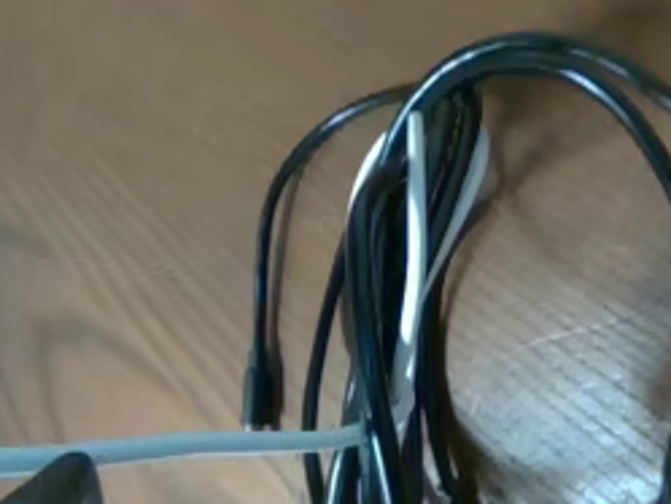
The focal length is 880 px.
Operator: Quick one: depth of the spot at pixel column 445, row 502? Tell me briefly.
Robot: It's about 9.5 in away.
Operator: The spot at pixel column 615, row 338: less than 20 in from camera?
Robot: yes
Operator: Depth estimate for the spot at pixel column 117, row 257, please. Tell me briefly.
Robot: Roughly 14.1 in.
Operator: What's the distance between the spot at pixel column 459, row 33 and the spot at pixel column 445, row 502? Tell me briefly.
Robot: Straight line: 5.3 in.
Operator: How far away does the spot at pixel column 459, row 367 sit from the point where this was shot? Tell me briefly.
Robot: Estimated at 9.7 in.
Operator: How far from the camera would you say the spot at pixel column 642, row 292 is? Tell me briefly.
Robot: Somewhere near 8.4 in.
